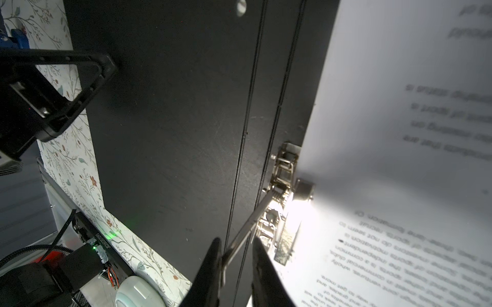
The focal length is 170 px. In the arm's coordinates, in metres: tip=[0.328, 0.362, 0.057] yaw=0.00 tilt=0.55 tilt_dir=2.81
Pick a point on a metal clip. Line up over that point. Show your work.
Metal clip: pixel (282, 186)
Spot straight below the gripper: (235, 248)
Offset right in the picture ≈ 0.013 m
Offset up in the picture ≈ 0.020 m
Picture right, in the arm's axes = (cos(yaw), sin(yaw)) = (cos(0.00), sin(0.00)) = (1.000, 0.000)
Picture up, in the arm's axes = (-sin(yaw), cos(yaw)) = (0.000, 1.000)
Move = offset right · picture right + offset up · picture up = 0.013 · (1.000, 0.000) + 0.020 · (0.000, 1.000) = (0.013, 0.020) m
Target = tip + move = (0.328, 0.362) + (0.013, 0.020) = (0.341, 0.382) m
Length of the move = √(0.013² + 0.020²) = 0.024 m
Lined up before moving (within 0.02 m)? 0.024 ≥ 0.02, so no
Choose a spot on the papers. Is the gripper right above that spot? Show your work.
Papers: pixel (399, 159)
Spot straight below the gripper: (235, 248)
Offset right in the picture ≈ 0.067 m
Offset up in the picture ≈ 0.048 m
Picture right, in the arm's axes = (cos(yaw), sin(yaw)) = (cos(0.00), sin(0.00)) = (1.000, 0.000)
Picture up, in the arm's axes = (-sin(yaw), cos(yaw)) = (0.000, 1.000)
Move = offset right · picture right + offset up · picture up = 0.067 · (1.000, 0.000) + 0.048 · (0.000, 1.000) = (0.067, 0.048) m
Target = tip + move = (0.328, 0.362) + (0.067, 0.048) = (0.395, 0.410) m
Length of the move = √(0.067² + 0.048²) = 0.082 m
Lined up (within 0.02 m)? 0.082 ≥ 0.02, so no
